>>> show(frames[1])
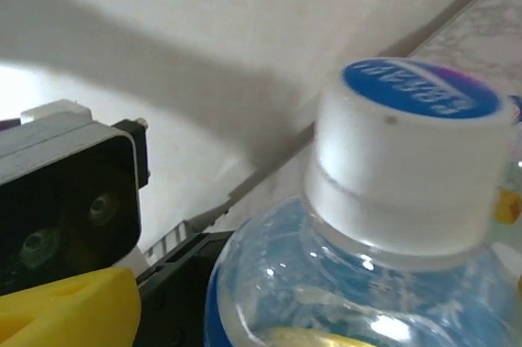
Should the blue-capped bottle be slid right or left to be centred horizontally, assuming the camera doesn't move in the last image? left
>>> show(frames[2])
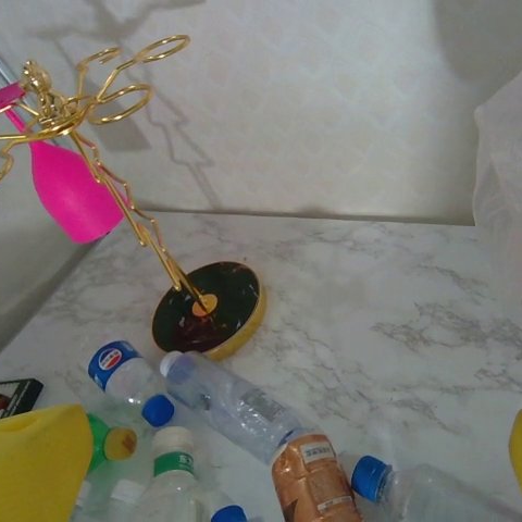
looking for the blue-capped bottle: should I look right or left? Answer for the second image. left
